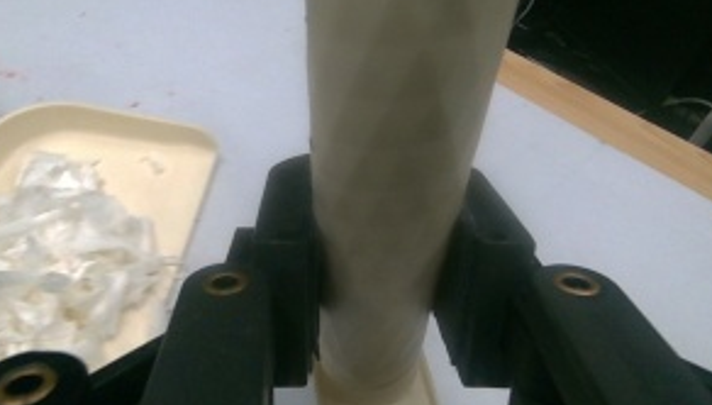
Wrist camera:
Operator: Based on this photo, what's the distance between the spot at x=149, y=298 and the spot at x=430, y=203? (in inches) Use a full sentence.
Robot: A string stretched from the spot at x=149, y=298 to the spot at x=430, y=203 would measure 6.9 in.
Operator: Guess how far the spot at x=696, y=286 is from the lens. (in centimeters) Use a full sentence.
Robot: Measured from the camera, the spot at x=696, y=286 is 28.2 cm away.
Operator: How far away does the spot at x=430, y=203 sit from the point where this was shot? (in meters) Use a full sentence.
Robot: The camera sees the spot at x=430, y=203 at a depth of 0.075 m.
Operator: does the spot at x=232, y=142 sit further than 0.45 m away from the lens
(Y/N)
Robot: N
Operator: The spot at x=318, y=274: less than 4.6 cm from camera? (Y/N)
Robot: N
